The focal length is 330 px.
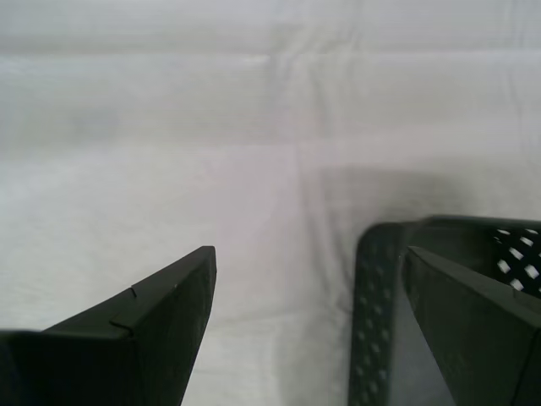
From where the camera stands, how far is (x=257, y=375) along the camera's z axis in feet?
0.730

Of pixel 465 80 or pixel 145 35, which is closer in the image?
pixel 145 35

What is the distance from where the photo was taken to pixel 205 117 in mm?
221

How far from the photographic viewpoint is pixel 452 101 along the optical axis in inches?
10.81

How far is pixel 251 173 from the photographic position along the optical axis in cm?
22.7

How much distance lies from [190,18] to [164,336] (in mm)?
217

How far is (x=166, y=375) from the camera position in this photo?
0.071 m

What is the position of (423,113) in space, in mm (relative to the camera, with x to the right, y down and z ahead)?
(118, -74, 266)

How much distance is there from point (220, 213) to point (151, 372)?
0.525ft

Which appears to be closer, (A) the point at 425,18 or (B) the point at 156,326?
(B) the point at 156,326

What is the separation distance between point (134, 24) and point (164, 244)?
142 mm

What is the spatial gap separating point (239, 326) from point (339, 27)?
0.228 meters

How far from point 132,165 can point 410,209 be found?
0.205 metres

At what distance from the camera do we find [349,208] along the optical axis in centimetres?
24.6

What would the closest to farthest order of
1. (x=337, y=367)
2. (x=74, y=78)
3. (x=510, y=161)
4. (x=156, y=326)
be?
(x=156, y=326), (x=74, y=78), (x=337, y=367), (x=510, y=161)

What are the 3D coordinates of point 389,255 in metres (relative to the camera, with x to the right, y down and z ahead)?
(0.069, 0.031, 0.205)

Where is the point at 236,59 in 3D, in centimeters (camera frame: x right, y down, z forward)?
(-2.8, -10.1, 22.7)

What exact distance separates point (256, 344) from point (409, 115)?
0.208 metres

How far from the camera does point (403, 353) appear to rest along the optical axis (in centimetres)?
25.0

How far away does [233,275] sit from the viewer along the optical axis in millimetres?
221

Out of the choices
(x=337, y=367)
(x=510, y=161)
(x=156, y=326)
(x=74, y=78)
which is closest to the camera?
(x=156, y=326)

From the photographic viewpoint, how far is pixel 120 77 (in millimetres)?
208
